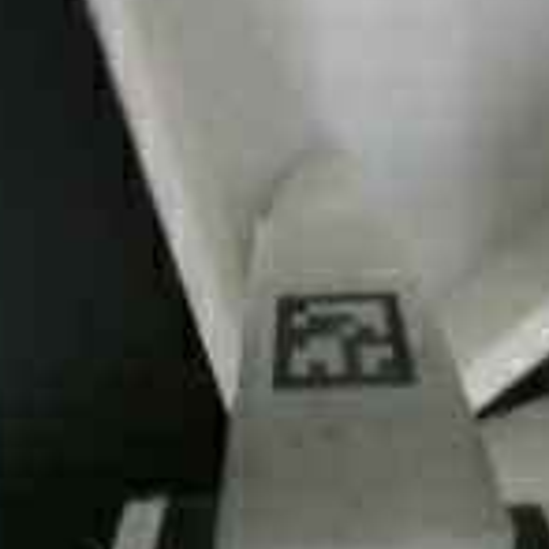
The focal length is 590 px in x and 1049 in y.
[request] I'd like the distance from the camera to point column 539, row 199. Measure in metres. Answer in a sentence.
[reply] I'd estimate 0.145 m.
[request] By what amount is point column 420, row 244 deeper than point column 371, row 281 in metres? Tell me briefly.
[reply] By about 0.057 m.
[request] Is distance camera to point column 517, row 431 smaller than 0.1 m? (yes/no)
[reply] No
[request] How far does point column 517, row 431 sit from point column 535, row 117 in metres? Tell me briefly.
[reply] Looks like 0.046 m.
